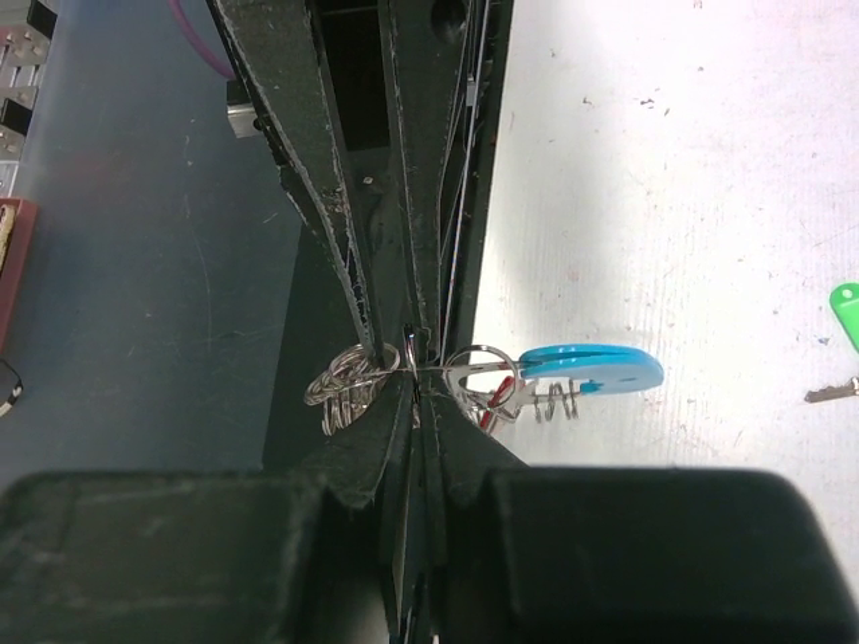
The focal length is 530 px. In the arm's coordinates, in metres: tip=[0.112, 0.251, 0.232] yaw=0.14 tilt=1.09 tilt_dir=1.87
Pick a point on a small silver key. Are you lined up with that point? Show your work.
Small silver key: pixel (848, 389)
Going straight down, the gripper lands at: (518, 411)
Error right in the image ≈ 0.198 m
Error up in the image ≈ 0.010 m
Image right, in the arm's axes = (cos(yaw), sin(yaw)) = (cos(0.14), sin(0.14)) = (0.990, 0.140)
Image up, in the arm's axes = (-sin(yaw), cos(yaw)) = (-0.140, 0.990)
Move = error right × image right + error up × image up = 0.198 × (0.990, 0.140) + 0.010 × (-0.140, 0.990) = (0.195, 0.038) m
Goal = tip + move = (0.112, 0.251) + (0.195, 0.038) = (0.307, 0.289) m
Distance to move = √(0.195² + 0.038²) = 0.199 m
Lined up (within 0.02 m)? 0.199 ≥ 0.02, so no
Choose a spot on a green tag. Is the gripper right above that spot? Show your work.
Green tag: pixel (846, 295)
Going straight down, the gripper lands at: (518, 411)
Error right in the image ≈ 0.205 m
Error up in the image ≈ 0.068 m
Image right, in the arm's axes = (cos(yaw), sin(yaw)) = (cos(0.14), sin(0.14)) = (0.990, 0.140)
Image up, in the arm's axes = (-sin(yaw), cos(yaw)) = (-0.140, 0.990)
Move = error right × image right + error up × image up = 0.205 × (0.990, 0.140) + 0.068 × (-0.140, 0.990) = (0.193, 0.096) m
Goal = tip + move = (0.112, 0.251) + (0.193, 0.096) = (0.305, 0.347) m
Distance to move = √(0.193² + 0.096²) = 0.216 m
Lined up (within 0.02 m)? 0.216 ≥ 0.02, so no
